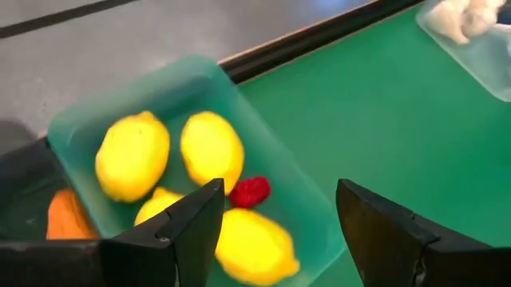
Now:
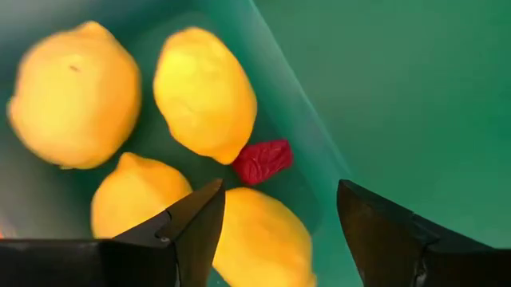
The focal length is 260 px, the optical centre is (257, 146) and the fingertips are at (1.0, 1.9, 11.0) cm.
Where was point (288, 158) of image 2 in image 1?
[267, 189]
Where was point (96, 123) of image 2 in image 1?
[147, 164]
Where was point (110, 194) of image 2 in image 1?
[146, 213]
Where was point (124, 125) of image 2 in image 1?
[159, 170]
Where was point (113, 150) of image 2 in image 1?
[151, 183]
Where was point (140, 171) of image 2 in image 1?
[167, 197]
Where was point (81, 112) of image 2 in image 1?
[140, 155]
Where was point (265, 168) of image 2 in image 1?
[251, 195]
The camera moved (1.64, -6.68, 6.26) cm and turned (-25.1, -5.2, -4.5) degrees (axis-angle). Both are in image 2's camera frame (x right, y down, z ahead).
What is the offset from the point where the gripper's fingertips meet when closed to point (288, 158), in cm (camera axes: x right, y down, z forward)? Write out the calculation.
Same point in image 1: (267, 189)
Lens distortion: small
Corrected for the turn = (267, 189) rotated by (25.1, 5.2, 4.5) degrees = (293, 74)
Parallax in y = 74 - 158 = -84 px
Pixels from centre = 74 - 146 = -72 px
Depth = (focal length * move down - pixels from centre * move ahead) / parallax = (260 * (-6.68) - (-72) * 6.26) / (-84) = (-1736.8 - (-450.72)) / (-84) = -1286.08 / (-84) = 15.3 cm
Right of the camera = (x - centre x) * depth / focal length = (288 - 257) * 15.3 / 260 = 1.8 cm
Down from the camera = (y - centre y) * depth / focal length = (158 - 146) * 15.3 / 260 = 0.7 cm
Offset = (right, down, depth) - fingertips = (1.8, 0.7, 15.3) - (1.0, 1.9, 11.0) = (0.8, -1.2, 4.3) cm
Is that point where the fingertips would close? no
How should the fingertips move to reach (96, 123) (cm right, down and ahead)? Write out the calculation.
Same point in image 1: (147, 164)
Lens distortion: small
Corrected for the turn = (147, 164) rotated by (25.1, 5.2, 4.5) degrees = (171, 38)
Parallax in y = 38 - 123 = -85 px
Pixels from centre = 38 - 146 = -108 px
Depth = (focal length * move down - pixels from centre * move ahead) / parallax = (260 * (-6.68) - (-108) * 6.26) / (-85) = (-1736.8 - (-676.08)) / (-85) = -1060.72 / (-85) = 12.5 cm
Right of the camera ~ -7.9 cm
Down from the camera ~ -1.1 cm
Offset = (right, down, depth) - fingertips = (-7.9, -1.1, 12.5) - (1.0, 1.9, 11.0) = (-8.9, -3.0, 1.5) cm
Is that point where the fingertips would close? no
